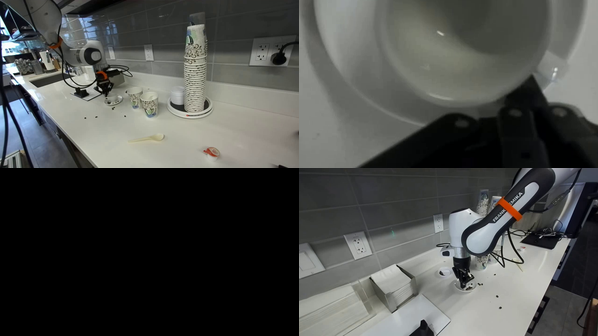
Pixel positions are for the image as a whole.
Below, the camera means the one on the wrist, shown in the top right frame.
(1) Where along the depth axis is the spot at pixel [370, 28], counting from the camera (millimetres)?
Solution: 179 mm
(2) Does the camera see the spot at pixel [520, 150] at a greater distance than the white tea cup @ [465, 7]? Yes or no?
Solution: no
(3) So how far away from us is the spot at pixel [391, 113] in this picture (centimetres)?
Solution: 19.7 cm
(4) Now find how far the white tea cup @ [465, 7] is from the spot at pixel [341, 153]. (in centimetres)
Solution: 10.5 cm
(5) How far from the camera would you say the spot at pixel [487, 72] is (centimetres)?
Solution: 16.8 cm
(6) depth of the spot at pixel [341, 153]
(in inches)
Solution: 8.4 in
